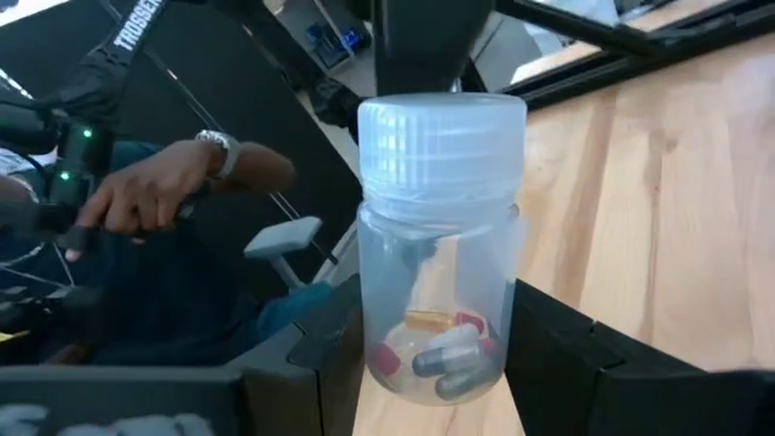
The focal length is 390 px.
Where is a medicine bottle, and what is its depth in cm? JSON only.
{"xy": [442, 139], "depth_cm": 6.1}
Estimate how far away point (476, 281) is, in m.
0.07
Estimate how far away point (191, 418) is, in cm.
3.6
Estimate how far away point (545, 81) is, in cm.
55.6
